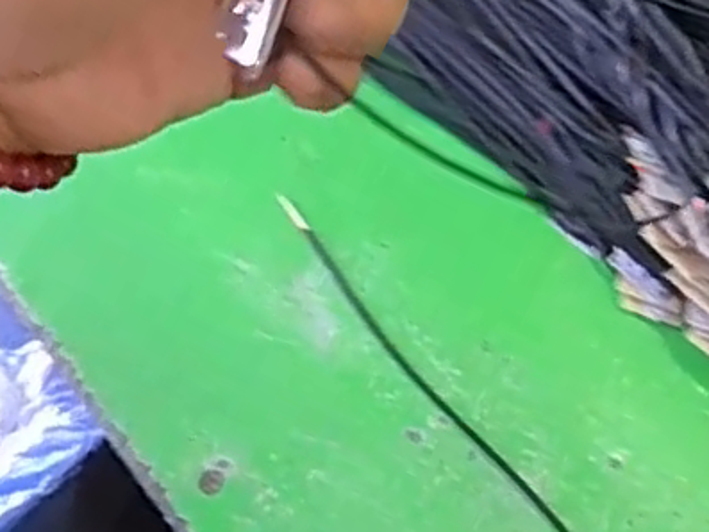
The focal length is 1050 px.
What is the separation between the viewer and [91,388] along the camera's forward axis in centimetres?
41.9

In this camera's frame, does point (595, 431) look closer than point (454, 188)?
Yes

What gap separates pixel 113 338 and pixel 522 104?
19.1 cm

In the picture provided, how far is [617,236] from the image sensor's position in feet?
1.355

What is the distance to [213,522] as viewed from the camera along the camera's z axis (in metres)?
0.396

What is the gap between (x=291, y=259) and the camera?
0.432 metres

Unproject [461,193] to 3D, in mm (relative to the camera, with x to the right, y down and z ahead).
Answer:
(45, -30, 434)

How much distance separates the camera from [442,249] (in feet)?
1.403

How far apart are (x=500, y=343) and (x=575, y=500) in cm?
6.7

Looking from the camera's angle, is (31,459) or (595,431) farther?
(31,459)

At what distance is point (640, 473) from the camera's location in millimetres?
389

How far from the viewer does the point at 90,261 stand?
0.435 metres

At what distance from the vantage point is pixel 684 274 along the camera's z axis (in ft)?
1.263

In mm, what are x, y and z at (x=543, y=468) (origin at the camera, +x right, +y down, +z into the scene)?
(72, 77, 392)

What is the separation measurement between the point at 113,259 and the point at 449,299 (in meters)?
0.136

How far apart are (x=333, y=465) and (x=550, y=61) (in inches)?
7.40

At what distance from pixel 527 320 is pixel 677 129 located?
96mm

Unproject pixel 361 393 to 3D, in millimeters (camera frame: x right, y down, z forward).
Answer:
(3, 50, 408)

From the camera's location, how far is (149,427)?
1.346 feet

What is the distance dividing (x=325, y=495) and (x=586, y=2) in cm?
22.9

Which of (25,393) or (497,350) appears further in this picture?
(25,393)
